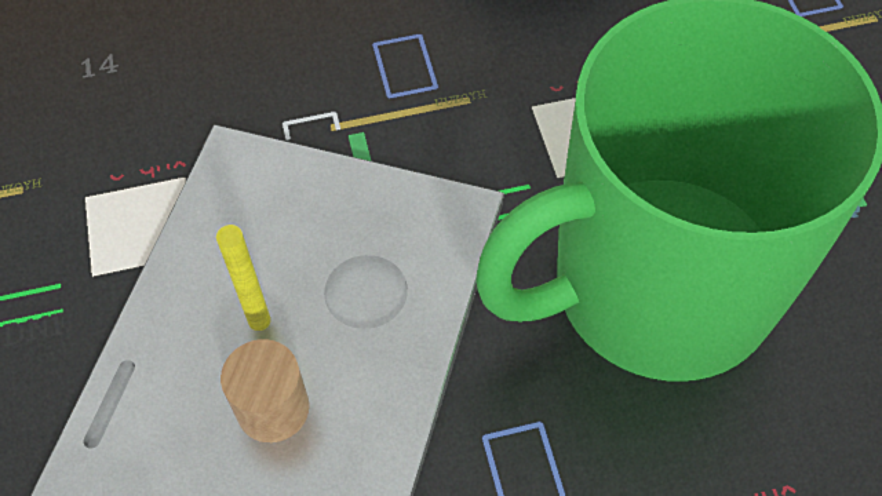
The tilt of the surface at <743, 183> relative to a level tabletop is 87 deg.
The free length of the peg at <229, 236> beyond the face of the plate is 2.1 inches.
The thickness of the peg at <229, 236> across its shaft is 0.3 inches.
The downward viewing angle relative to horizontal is 60 deg.
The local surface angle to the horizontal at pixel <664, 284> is 89 deg.
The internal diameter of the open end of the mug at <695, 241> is 3.0 inches.
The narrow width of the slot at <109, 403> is 0.2 inches.
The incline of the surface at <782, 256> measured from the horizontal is 90 deg.
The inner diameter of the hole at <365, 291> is 1.1 inches.
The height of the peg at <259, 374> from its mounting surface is 1.0 inches.
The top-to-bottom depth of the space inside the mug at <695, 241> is 3.4 inches.
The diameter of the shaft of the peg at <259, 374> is 0.9 inches.
